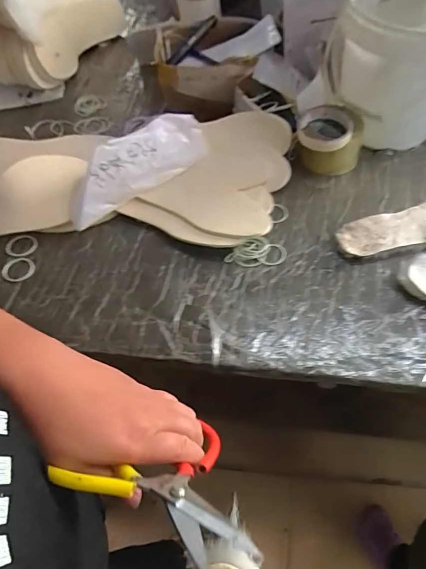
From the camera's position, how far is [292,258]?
23.19 inches

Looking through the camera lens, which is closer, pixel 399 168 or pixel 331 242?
pixel 331 242

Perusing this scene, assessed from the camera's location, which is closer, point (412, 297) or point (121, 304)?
point (412, 297)

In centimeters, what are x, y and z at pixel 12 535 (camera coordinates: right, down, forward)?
(-10.5, 13.6, 20.8)

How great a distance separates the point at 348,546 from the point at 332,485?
0.170m

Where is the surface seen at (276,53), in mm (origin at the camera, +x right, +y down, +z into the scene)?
(129, -415, 761)

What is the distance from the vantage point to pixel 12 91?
0.875 m

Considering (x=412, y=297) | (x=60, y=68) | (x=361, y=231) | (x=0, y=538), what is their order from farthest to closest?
(x=60, y=68) → (x=361, y=231) → (x=412, y=297) → (x=0, y=538)

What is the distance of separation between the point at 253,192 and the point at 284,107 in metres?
0.165

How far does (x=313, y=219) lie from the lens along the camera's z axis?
63.3 centimetres

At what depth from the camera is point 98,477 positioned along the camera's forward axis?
25.8 centimetres

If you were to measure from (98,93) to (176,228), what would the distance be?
0.412 metres

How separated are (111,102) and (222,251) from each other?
443 mm

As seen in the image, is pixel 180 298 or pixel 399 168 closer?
pixel 180 298

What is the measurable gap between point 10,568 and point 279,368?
0.349 metres

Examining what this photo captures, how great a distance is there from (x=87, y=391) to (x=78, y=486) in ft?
0.210

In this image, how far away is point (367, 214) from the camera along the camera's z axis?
1.982ft

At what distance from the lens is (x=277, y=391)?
1.038 metres

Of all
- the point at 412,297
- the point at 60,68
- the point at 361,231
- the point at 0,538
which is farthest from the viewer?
the point at 60,68

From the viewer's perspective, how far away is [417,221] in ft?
1.871

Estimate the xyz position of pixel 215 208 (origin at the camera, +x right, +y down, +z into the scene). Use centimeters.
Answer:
(1.3, -11.5, 64.6)

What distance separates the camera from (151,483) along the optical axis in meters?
0.259

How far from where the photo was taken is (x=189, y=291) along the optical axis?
1.888 ft
